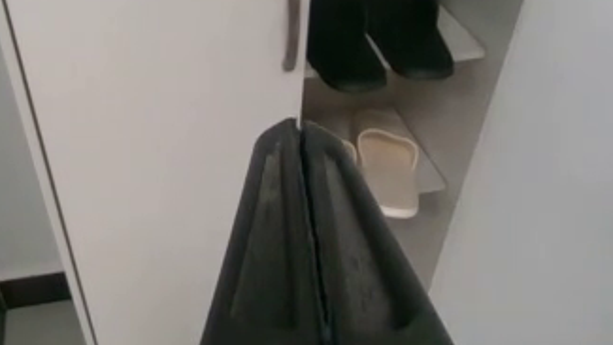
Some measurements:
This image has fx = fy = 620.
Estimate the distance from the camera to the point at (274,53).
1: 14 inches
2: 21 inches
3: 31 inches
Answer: 2
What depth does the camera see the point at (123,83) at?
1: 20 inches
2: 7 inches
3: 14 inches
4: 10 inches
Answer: 1
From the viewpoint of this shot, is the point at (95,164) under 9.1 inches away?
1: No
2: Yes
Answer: 1
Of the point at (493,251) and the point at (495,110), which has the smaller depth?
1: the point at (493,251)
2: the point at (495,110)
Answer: 2
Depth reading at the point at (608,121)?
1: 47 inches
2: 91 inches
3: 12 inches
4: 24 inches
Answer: 4
